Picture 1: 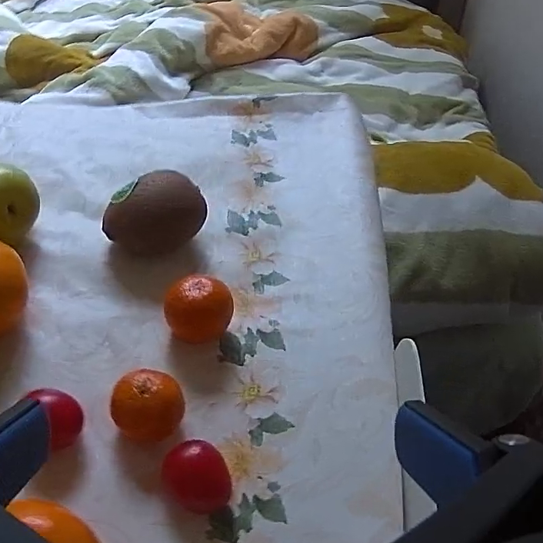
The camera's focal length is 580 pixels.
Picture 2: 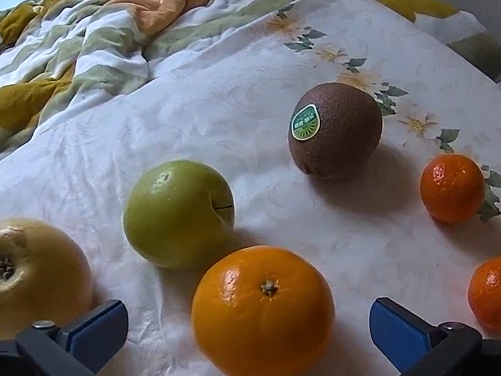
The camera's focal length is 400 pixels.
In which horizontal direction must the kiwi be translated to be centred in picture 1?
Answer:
Right.
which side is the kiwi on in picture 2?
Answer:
Right.
